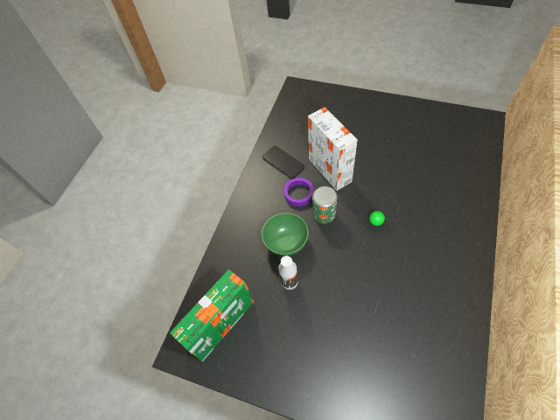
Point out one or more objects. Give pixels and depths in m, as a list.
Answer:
- box (213, 315): 0.976 m
- phone (283, 162): 1.392 m
- bowl (284, 234): 1.249 m

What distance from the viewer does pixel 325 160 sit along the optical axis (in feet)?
4.167

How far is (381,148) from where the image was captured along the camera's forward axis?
140.0cm

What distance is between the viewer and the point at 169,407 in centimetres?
175.4

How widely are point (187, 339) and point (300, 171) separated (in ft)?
2.239

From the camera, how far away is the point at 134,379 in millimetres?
1827

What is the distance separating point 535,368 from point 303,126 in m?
1.034

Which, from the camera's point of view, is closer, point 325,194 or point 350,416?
point 350,416

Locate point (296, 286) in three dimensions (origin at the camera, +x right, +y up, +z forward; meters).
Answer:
(0.048, -0.225, 1.160)

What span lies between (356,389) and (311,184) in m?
0.633

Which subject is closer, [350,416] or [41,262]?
[350,416]

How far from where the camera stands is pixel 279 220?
1241 mm

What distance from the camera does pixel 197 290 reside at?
3.866 feet

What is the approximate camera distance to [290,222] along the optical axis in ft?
4.083

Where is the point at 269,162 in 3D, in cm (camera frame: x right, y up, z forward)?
(-3.9, 16.9, 139.8)

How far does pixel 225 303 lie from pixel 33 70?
1813 mm

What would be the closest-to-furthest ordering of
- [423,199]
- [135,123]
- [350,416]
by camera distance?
[350,416] < [423,199] < [135,123]

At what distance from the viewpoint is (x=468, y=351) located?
1032 mm
